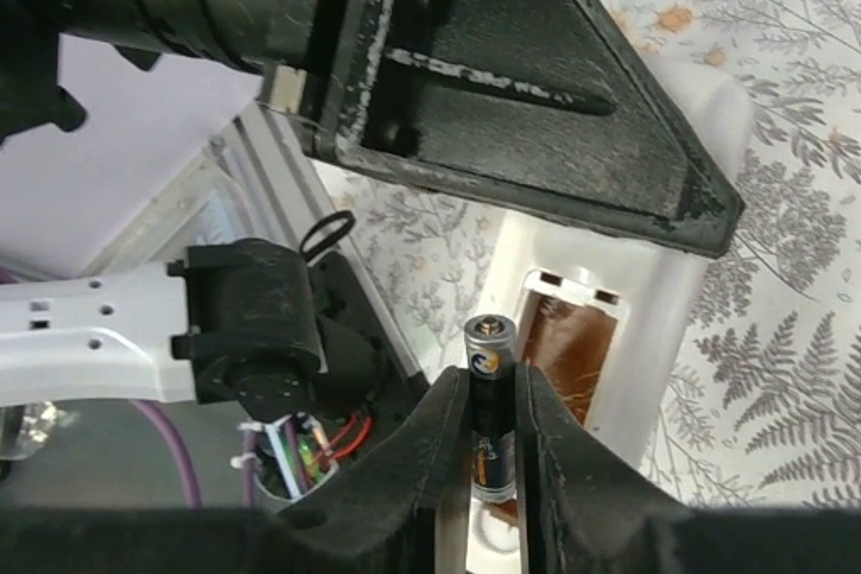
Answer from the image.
The image puts the battery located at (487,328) at a depth of 0.141 m.
